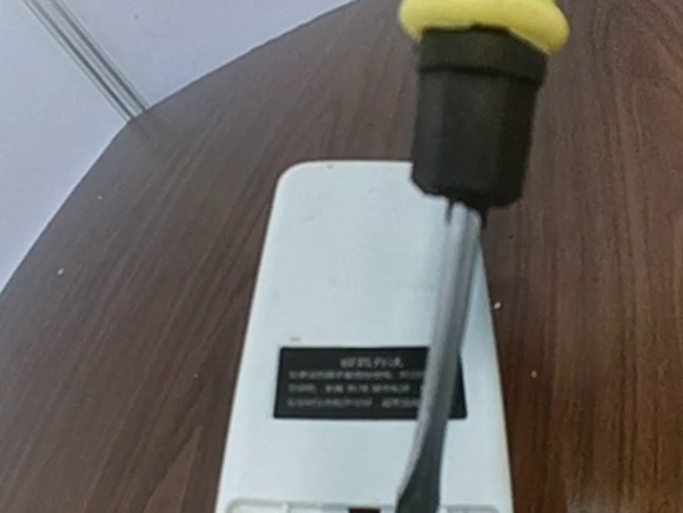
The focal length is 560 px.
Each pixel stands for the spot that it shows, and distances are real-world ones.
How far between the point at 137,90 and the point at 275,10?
27.1 centimetres

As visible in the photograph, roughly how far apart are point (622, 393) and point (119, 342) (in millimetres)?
258

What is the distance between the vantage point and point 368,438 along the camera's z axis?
9.7cm

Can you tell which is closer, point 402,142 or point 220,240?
point 402,142

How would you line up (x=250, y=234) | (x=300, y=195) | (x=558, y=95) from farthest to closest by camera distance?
(x=250, y=234)
(x=558, y=95)
(x=300, y=195)

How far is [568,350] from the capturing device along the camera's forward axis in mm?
146

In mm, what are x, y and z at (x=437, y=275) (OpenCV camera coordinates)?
(21, 4, 125)

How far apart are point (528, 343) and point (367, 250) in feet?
0.20

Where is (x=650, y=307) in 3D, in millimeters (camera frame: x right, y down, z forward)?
(87, 13, 141)

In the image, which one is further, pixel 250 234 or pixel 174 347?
pixel 250 234

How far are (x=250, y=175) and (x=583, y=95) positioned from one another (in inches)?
8.07

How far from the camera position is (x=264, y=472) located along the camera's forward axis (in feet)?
0.31

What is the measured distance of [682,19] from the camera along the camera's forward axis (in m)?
0.23

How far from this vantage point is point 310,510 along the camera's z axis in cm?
8.9

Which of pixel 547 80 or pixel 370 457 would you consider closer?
pixel 370 457

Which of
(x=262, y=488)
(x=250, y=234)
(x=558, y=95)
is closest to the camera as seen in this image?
(x=262, y=488)

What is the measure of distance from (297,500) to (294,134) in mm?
297

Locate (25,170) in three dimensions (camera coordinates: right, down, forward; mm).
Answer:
(-404, -119, 640)

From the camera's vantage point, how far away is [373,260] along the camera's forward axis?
0.424 feet

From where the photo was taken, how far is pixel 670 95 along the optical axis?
197 millimetres

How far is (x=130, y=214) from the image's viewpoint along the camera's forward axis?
43.7 cm

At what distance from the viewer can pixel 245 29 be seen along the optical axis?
669 millimetres

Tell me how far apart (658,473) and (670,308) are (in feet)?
0.16
